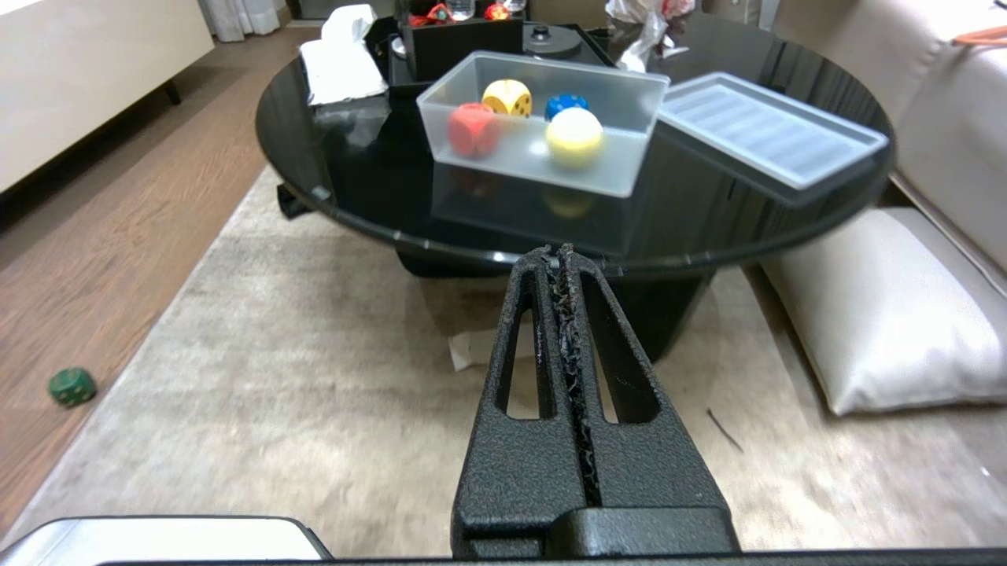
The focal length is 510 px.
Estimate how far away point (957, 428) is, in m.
0.787
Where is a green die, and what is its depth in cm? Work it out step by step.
Pixel: (71, 387)
Edge pixels: (66, 369), (77, 405)
Apparent span = sqrt((77 - 66)**2 + (405 - 369)**2) = 38 px
Actual span ~ 6.2 cm
Depth = focal length * actual span / apparent span = 510 * 6.2 / 38 = 83.2 cm
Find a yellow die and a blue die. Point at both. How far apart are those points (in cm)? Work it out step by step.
Yellow die: pixel (507, 96), depth ~ 61.9 cm
Blue die: pixel (565, 104), depth ~ 58.9 cm
Difference in the image plane ~ 7.0 cm
Depth difference = 61.9 - 58.9 = 3.0 cm
Total distance = sqrt(difference in the image plane**2 + depth difference**2) = sqrt(7.0**2 + 3.0**2) = 7.6 cm
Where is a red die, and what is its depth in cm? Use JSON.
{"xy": [472, 129], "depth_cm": 55.0}
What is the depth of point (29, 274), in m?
1.098
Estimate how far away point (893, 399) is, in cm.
75.9
